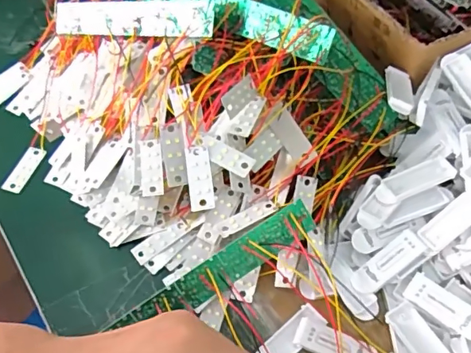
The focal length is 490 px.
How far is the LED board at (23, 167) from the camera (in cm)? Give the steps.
Endpoints: (40, 147), (8, 192)
Physical size ≈ 4.7 cm
Size in pixels = √((40 - 8)² + (192 - 147)²) = 55 px
Distance from the camera = focal length · physical size / size in pixels = 490 · 4.7 / 55 = 41.9 cm
